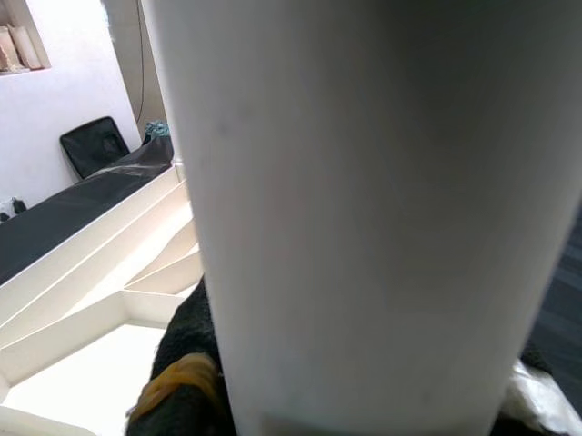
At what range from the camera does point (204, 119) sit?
0.157 feet

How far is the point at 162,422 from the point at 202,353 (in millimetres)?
12

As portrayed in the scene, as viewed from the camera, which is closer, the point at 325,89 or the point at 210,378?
the point at 325,89

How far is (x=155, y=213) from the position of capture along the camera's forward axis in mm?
418

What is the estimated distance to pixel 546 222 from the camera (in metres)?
0.049

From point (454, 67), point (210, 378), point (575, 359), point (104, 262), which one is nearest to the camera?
point (454, 67)

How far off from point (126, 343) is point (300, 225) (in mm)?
269

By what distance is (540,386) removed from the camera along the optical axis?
2.49 inches

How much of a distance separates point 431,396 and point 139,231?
1.242 feet

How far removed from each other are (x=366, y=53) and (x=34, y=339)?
300 millimetres

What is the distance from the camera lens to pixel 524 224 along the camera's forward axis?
0.048 m

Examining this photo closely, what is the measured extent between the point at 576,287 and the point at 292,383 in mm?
329

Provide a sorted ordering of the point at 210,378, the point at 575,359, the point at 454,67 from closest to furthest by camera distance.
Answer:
the point at 454,67, the point at 210,378, the point at 575,359

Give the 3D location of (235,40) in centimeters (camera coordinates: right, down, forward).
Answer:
(-0.6, -2.0, 4.1)

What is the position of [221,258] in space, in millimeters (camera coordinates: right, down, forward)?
(-10, 7, 56)

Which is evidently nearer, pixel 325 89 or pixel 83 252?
pixel 325 89

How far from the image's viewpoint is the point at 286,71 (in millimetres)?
41

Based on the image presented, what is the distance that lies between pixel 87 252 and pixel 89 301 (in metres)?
0.057

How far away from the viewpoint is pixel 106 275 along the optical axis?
0.341 meters

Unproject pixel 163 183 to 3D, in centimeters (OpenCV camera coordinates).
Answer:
(-16.1, -4.1, 46.7)

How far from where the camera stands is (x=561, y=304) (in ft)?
0.917

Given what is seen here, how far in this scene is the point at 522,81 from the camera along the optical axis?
0.040 metres
